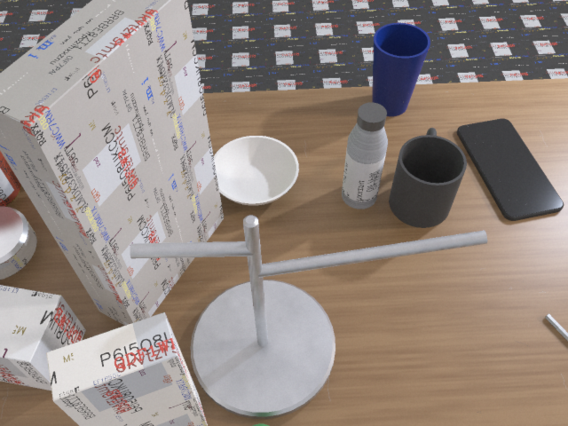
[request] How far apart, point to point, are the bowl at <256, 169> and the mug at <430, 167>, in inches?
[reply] ~8.5 in
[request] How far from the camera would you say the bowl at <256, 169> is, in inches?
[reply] ~28.3 in
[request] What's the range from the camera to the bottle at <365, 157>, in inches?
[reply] ~24.0 in
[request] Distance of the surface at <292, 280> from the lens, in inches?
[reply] ~24.7 in
